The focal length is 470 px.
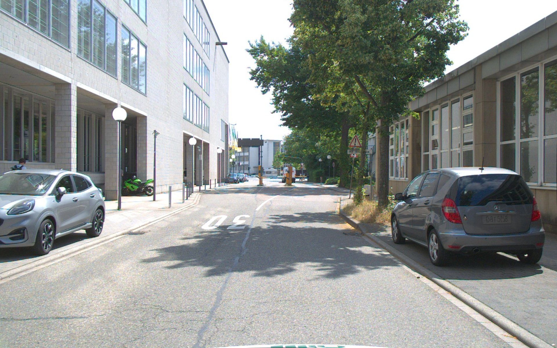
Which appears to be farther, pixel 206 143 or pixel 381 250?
pixel 206 143

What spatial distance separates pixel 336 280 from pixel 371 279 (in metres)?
0.52

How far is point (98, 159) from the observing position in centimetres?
2926

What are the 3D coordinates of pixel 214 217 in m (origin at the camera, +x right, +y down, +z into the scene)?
(-2.35, 1.53, 16.15)

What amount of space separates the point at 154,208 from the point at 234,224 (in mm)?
6827

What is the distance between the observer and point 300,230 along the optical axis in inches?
502

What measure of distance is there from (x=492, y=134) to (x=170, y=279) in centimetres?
1159

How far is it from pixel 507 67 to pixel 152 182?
2159 centimetres

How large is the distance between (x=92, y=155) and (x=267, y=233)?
19305 mm

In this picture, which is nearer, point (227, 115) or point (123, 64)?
point (123, 64)

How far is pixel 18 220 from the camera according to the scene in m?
8.18

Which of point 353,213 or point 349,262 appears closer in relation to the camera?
point 349,262

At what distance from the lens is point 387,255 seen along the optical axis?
29.7 feet

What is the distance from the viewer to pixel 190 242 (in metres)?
10.5

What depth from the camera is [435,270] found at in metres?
7.50

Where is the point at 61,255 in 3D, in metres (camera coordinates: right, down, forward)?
(-4.18, 1.51, 8.84)

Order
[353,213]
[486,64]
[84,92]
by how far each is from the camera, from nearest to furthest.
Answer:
[486,64], [353,213], [84,92]

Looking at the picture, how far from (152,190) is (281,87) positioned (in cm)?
2547

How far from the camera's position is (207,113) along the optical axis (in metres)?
54.6

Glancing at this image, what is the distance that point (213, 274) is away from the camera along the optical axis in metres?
7.02

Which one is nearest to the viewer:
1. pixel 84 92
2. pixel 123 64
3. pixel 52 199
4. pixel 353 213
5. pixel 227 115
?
pixel 52 199

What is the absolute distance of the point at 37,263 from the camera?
7.94 metres

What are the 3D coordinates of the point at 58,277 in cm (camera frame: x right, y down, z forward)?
(-333, 151, 695)
